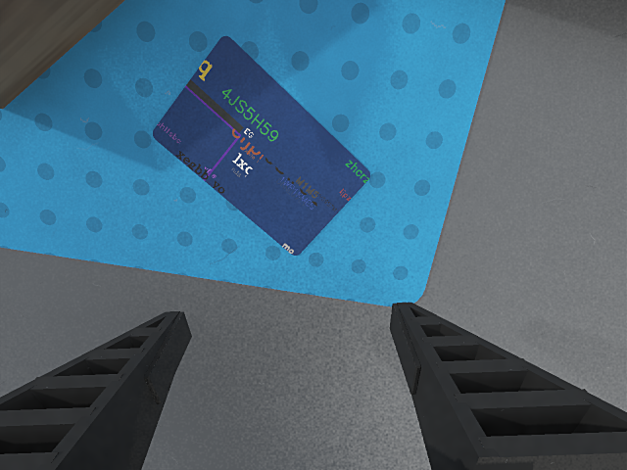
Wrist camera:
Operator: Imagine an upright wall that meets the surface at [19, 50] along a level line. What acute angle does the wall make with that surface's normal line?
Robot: Approx. 90°.
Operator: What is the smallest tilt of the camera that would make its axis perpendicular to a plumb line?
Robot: Approx. 76°.
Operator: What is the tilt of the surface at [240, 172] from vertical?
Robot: Approx. 90°.
